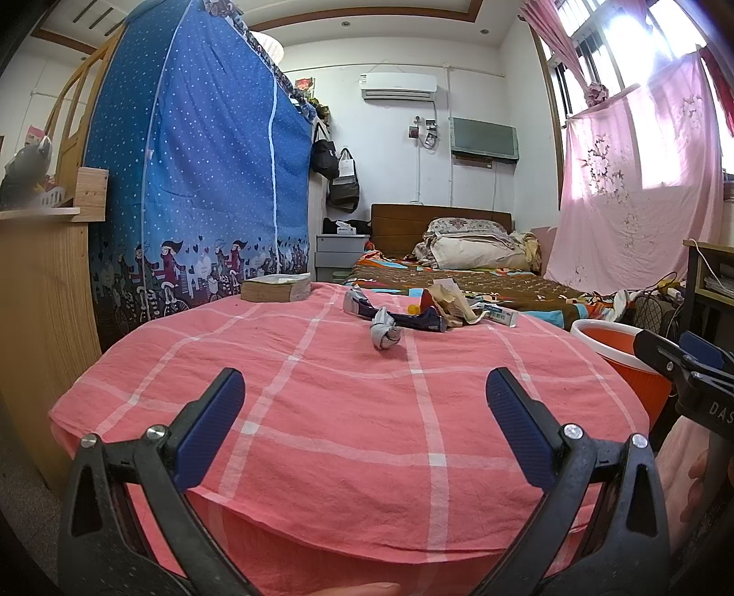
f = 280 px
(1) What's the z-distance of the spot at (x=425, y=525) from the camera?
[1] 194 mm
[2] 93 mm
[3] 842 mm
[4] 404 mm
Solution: 2
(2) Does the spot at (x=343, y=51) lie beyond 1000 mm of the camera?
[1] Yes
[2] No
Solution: 1
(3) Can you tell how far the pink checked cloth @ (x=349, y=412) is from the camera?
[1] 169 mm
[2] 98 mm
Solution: 1
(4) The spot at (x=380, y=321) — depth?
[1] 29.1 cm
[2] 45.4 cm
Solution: 1
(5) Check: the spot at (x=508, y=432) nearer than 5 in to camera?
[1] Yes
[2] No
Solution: 1
